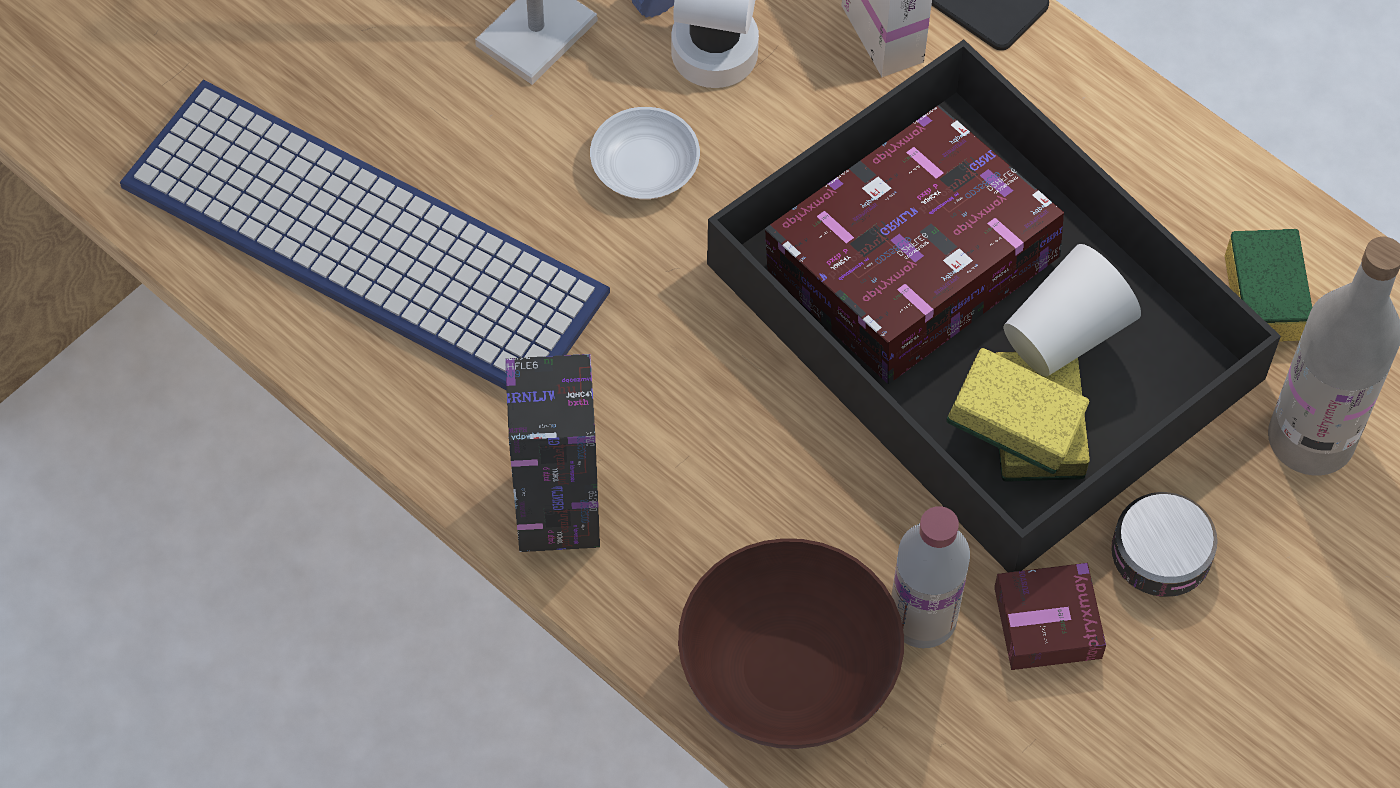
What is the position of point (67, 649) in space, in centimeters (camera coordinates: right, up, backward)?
(-72.0, -29.1, -343.3)

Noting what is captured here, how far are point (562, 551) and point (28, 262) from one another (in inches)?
45.12

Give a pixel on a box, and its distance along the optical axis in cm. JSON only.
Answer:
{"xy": [1049, 616], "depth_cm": 248.4}

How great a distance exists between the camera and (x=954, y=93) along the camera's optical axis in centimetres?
276.7

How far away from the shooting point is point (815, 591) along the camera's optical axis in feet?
8.207

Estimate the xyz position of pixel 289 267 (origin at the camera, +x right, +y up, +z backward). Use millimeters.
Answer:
(-362, 111, -2656)

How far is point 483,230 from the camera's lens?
8.772 ft

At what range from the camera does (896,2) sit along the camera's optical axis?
268.1cm

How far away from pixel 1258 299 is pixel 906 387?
0.316 m

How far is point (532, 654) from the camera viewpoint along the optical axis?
3.437 meters

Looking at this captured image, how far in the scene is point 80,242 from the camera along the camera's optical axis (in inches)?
137.82

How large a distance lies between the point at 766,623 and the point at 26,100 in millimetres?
851

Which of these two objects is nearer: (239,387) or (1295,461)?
(1295,461)

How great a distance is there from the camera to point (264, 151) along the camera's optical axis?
2.712 meters

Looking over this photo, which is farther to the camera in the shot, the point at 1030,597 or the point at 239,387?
the point at 239,387

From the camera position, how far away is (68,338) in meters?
3.616

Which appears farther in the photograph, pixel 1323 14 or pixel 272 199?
pixel 1323 14

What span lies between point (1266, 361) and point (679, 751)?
1.034 meters
